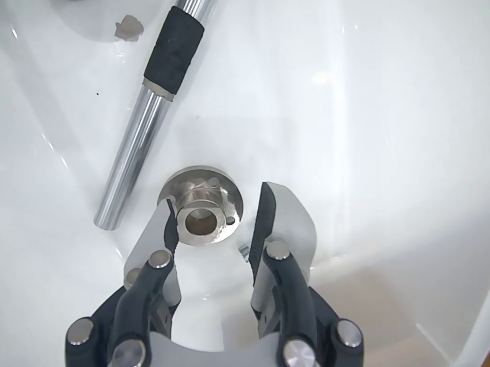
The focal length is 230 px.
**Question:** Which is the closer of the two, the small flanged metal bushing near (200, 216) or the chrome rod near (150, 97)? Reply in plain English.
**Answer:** The nearer one is the chrome rod.

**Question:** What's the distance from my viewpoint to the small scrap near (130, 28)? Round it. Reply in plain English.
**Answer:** About 11 cm from the camera.

